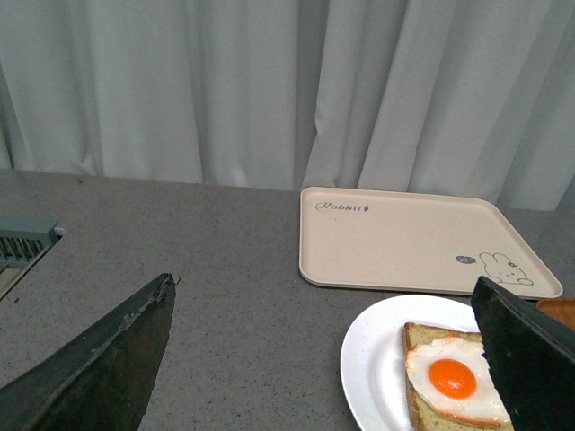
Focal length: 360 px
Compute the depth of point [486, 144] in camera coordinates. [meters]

0.636 m

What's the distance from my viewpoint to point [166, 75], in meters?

0.603 m

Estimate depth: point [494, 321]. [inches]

3.5 in

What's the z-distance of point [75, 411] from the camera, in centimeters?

6.1 cm

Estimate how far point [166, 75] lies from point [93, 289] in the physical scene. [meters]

0.365 m

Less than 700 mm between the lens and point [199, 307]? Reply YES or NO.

YES

